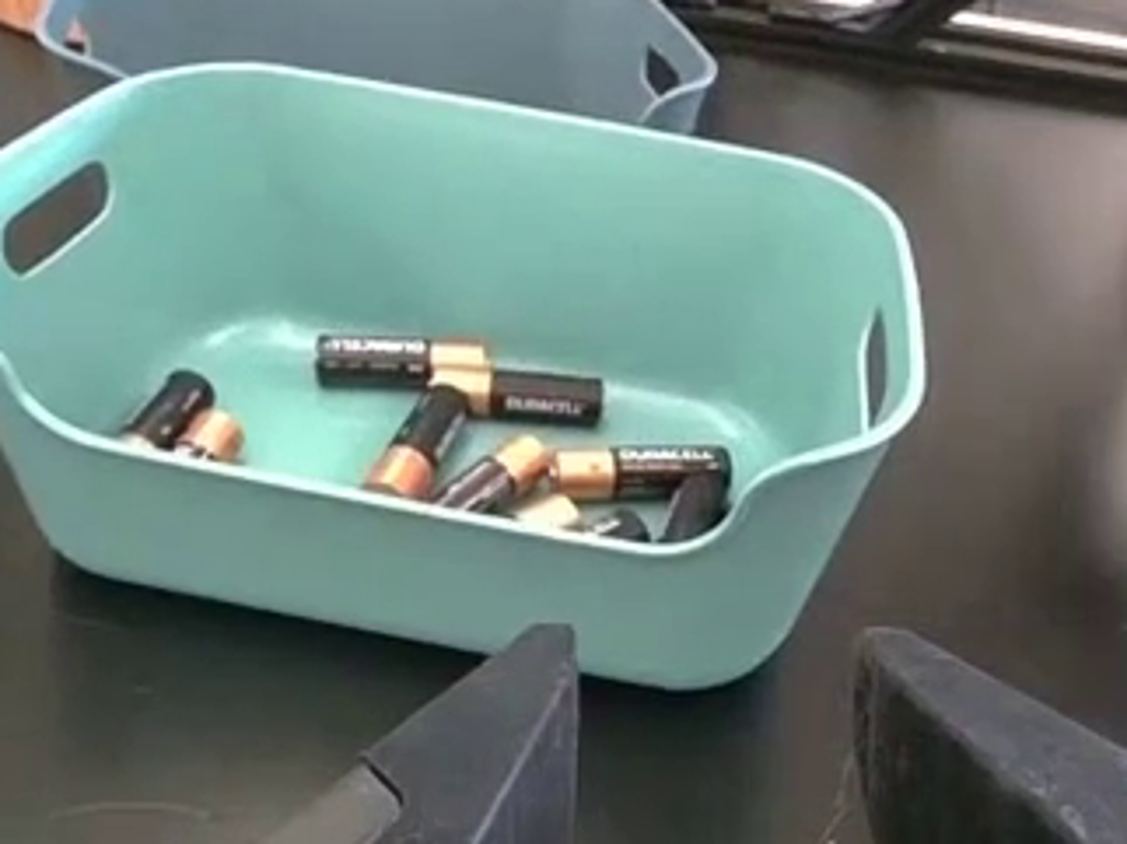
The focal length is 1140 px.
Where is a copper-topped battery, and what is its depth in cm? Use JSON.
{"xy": [628, 471], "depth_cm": 32.2}
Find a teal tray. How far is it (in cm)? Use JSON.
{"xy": [666, 264], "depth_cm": 33.1}
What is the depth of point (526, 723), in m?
0.081
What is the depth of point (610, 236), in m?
0.331
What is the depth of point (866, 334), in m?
0.288
